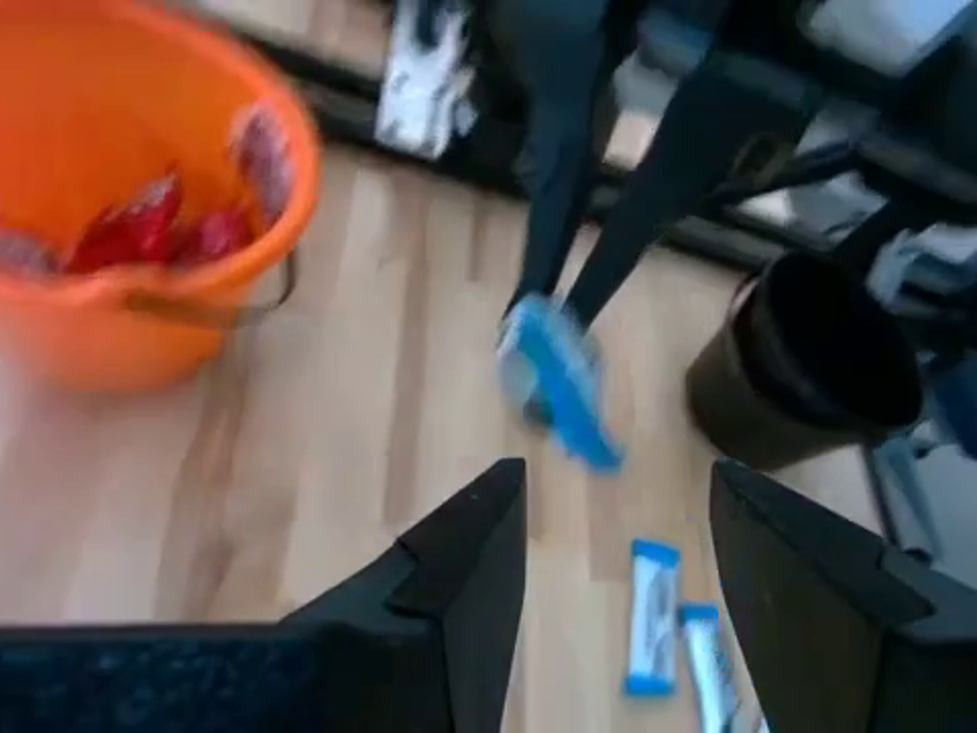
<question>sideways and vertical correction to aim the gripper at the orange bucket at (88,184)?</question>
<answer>The planar move that aligns the end effector with the orange bucket at (88,184) is 26.2 cm left and 3.1 cm up.</answer>
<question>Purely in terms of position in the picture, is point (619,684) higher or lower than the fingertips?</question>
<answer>Point (619,684) is lower in the picture.</answer>
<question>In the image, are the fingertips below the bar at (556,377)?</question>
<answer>Yes.</answer>
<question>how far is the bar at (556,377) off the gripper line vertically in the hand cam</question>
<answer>Aligning the fingers with the bar at (556,377), as seen in the wrist camera, takes a vertical move of 1.4 cm up.</answer>
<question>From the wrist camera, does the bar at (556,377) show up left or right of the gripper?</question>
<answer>The bar at (556,377) lies to the gripper's left.</answer>
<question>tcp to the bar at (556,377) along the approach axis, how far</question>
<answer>In the gripper's forward direction, the gap from the tips to the bar at (556,377) measures 1.5 cm.</answer>
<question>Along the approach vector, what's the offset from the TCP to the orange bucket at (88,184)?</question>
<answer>Counting only the direction the gripper points, the orange bucket at (88,184) is ahead of the jaw tips by 26.2 cm.</answer>
